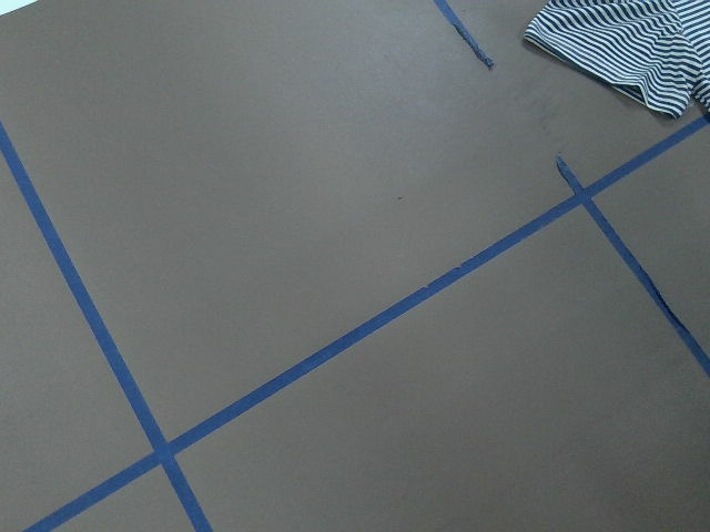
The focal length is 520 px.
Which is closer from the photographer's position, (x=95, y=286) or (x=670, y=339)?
(x=95, y=286)

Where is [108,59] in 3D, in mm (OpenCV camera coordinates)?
(-215, -183, 448)

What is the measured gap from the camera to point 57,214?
411 mm

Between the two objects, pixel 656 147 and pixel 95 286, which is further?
pixel 656 147

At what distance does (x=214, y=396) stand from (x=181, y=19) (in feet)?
1.095

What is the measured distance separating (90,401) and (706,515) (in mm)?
479

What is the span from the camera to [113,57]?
449mm

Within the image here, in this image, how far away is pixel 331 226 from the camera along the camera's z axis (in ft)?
1.410

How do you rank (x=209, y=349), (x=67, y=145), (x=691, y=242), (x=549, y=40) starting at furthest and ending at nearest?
1. (x=549, y=40)
2. (x=691, y=242)
3. (x=67, y=145)
4. (x=209, y=349)

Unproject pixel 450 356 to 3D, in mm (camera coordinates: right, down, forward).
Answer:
(76, 70, 412)

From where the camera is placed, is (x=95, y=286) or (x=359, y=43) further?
(x=359, y=43)

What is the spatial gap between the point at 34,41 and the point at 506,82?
421mm

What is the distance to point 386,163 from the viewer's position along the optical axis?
1.472 ft

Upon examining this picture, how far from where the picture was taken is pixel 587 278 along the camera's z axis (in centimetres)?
43.9

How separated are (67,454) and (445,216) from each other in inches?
13.51

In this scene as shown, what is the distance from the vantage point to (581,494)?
39.5 centimetres

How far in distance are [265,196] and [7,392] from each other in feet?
0.792

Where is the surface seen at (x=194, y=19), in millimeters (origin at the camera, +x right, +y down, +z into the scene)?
(-145, -226, 466)

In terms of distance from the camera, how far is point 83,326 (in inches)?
15.43

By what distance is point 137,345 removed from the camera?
392mm

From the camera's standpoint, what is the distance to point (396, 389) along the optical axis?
40.2cm

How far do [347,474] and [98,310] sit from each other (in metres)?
0.227

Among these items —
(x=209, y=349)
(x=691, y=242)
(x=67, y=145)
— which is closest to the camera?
(x=209, y=349)
